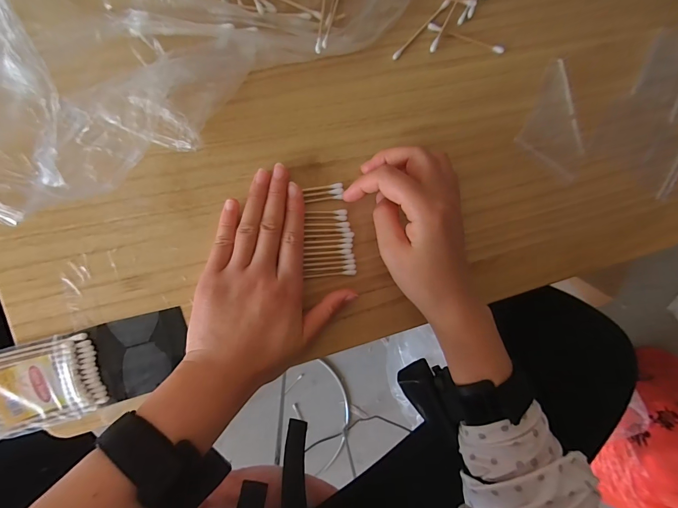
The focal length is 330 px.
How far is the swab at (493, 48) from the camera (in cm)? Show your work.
Endpoints: (427, 26), (503, 53)
Actual size ≈ 7.1 cm
Size in the image = √((503 − 427)² + (53 − 26)²) = 81 px
Distance = focal length × actual size ÷ size in the image = 330 × 7.1 ÷ 81 = 28.9 cm
